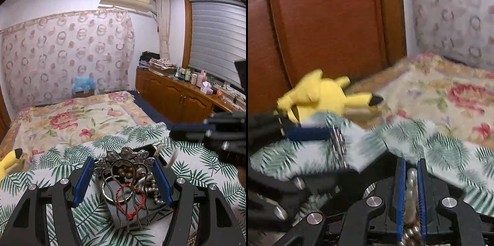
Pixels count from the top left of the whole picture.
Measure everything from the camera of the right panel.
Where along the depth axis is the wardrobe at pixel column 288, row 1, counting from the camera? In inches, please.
Its depth is about 29.8 in.
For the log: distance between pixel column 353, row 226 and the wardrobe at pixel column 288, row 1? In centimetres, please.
Just about 103.3 cm.
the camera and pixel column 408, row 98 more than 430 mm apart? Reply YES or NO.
YES
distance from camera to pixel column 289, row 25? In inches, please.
32.4 in.
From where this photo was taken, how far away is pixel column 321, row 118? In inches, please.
19.0 in, roughly.
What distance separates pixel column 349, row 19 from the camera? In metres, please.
1.055 m, roughly.
